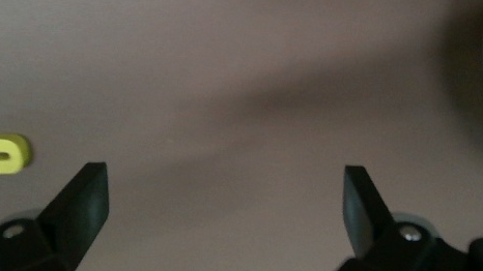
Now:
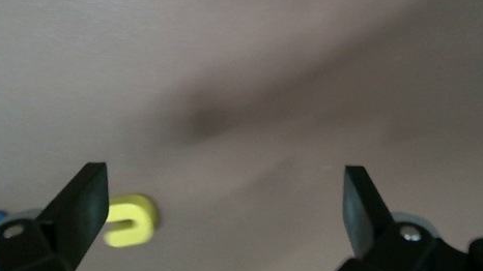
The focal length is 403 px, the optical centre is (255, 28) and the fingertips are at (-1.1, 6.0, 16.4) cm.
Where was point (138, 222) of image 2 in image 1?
[12, 157]
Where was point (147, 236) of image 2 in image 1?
[17, 169]
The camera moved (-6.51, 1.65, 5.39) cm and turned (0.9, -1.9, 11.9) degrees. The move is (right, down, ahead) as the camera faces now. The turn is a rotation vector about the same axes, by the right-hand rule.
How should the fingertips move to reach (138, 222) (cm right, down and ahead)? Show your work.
Match in image 1: (12, 157)
Lens distortion: small
Corrected for the turn = (12, 157) rotated by (-0.9, 1.9, -11.9) degrees = (60, 207)
Parallax in x = 60 - 138 = -78 px
Pixels from centre = 60 - 255 = -195 px
Depth = (focal length * move right - pixels from centre * move ahead) / parallax = (403 * (-6.51) - (-195) * 5.39) / (-78) = (-2623.53 - (-1051.05)) / (-78) = -1572.48 / (-78) = 20.2 cm
Right of the camera = (x - centre x) * depth / focal length = (138 - 255) * 20.2 / 403 = -5.9 cm
Down from the camera = (y - centre y) * depth / focal length = (222 - 28) * 20.2 / 403 = 9.7 cm
Offset = (right, down, depth) - fingertips = (-5.9, 9.7, 20.2) - (-1.1, 6.0, 16.4) = (-4.8, 3.7, 3.8) cm
Is that point where the fingertips would close? no
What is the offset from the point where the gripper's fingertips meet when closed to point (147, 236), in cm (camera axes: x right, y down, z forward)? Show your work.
Match in image 1: (17, 169)
Lens distortion: small
Corrected for the turn = (17, 169) rotated by (-0.9, 1.9, -11.9) degrees = (67, 218)
Parallax in x = 67 - 147 = -80 px
Pixels from centre = 67 - 255 = -188 px
Depth = (focal length * move right - pixels from centre * move ahead) / parallax = (403 * (-6.51) - (-188) * 5.39) / (-80) = (-2623.53 - (-1013.32)) / (-80) = -1610.21 / (-80) = 20.1 cm
Right of the camera = (x - centre x) * depth / focal length = (147 - 255) * 20.1 / 403 = -5.4 cm
Down from the camera = (y - centre y) * depth / focal length = (236 - 28) * 20.1 / 403 = 10.4 cm
Offset = (right, down, depth) - fingertips = (-5.4, 10.4, 20.1) - (-1.1, 6.0, 16.4) = (-4.3, 4.4, 3.7) cm
Is that point where the fingertips would close? no
